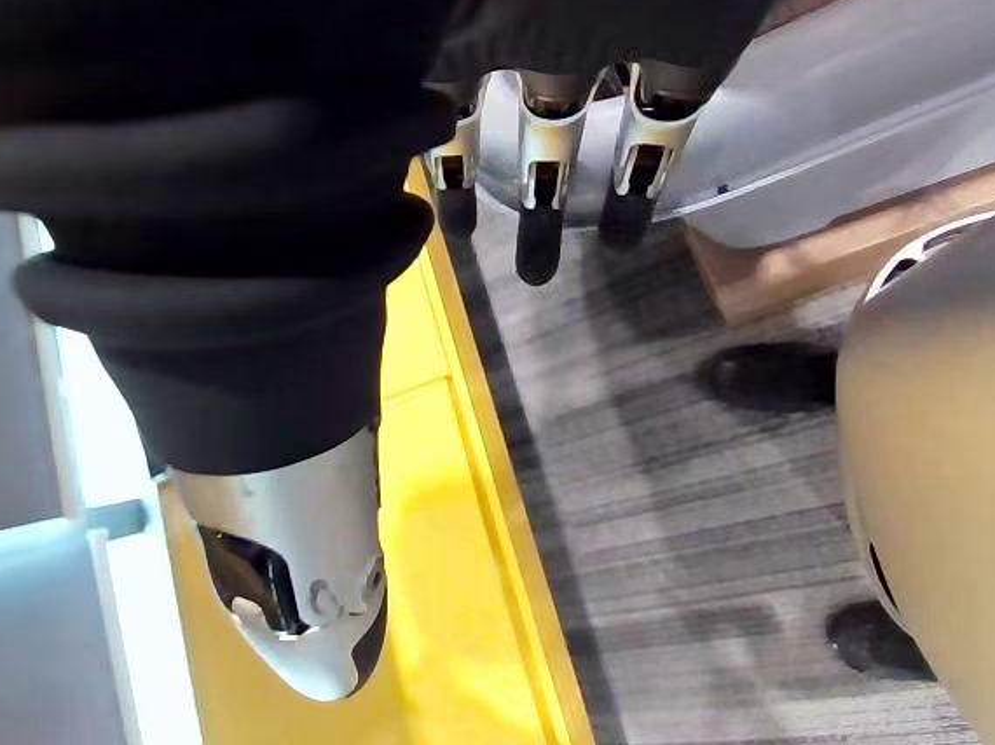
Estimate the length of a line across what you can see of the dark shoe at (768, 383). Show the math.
True size ≈ 6.6 cm
Edges: (768, 344), (768, 410)
Apparent size = 410 − 344 = 66 px
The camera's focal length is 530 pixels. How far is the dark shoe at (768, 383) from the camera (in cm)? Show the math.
Depth = focal length × true size ÷ apparent size = 530 × 6.6 ÷ 66 = 53.0 cm
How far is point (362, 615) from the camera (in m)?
0.081
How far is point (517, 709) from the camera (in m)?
0.420
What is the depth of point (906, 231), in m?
0.367
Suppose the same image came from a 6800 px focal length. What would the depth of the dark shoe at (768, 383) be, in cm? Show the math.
Depth = focal length × true size ÷ apparent size = 6800 × 6.6 ÷ 66 = 680.0 cm
